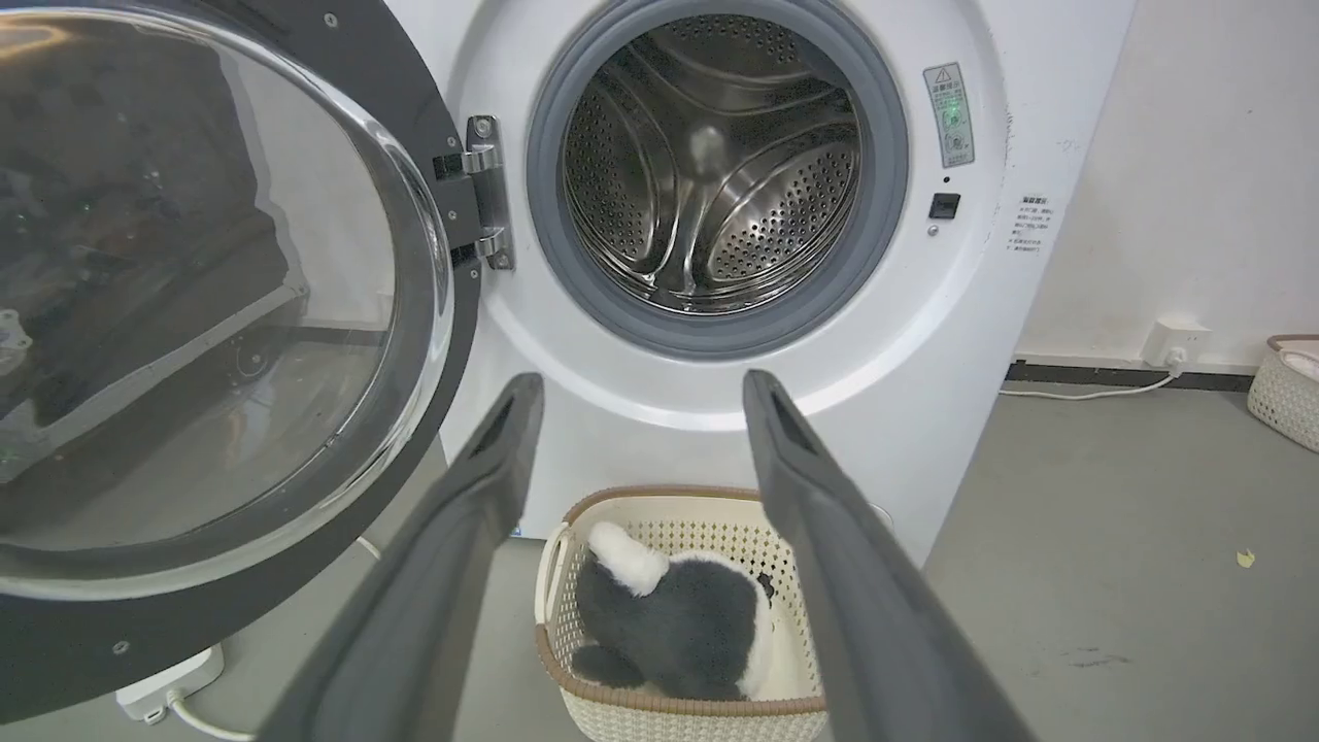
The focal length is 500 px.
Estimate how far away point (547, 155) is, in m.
0.448
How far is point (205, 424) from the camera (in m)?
0.294
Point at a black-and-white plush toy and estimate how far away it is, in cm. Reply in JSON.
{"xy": [671, 609], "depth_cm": 49.3}
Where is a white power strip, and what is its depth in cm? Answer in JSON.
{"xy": [144, 699], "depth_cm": 48.9}
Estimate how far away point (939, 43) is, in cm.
37.6
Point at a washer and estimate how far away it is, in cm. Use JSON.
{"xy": [373, 204], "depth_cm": 33.3}
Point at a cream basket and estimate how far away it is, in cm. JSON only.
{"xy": [680, 518], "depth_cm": 59.6}
